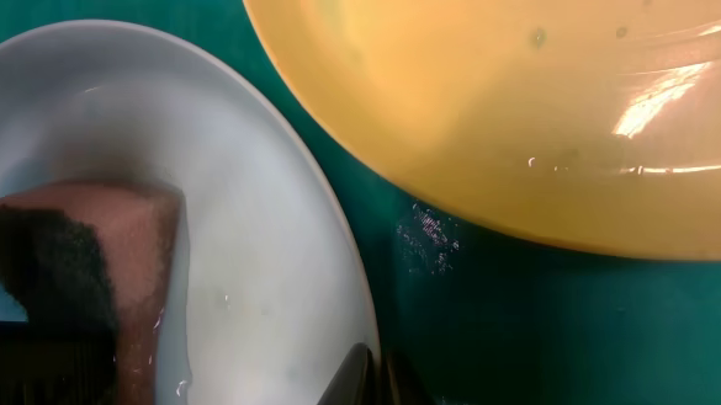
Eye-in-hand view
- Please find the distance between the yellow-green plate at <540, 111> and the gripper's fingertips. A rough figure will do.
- 3 inches.
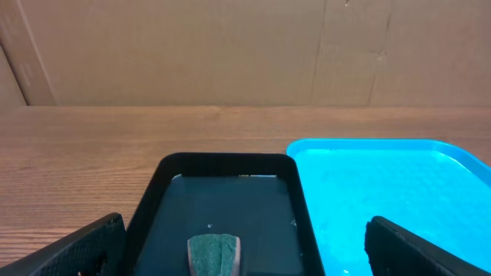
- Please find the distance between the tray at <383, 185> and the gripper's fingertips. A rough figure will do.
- 13 inches.
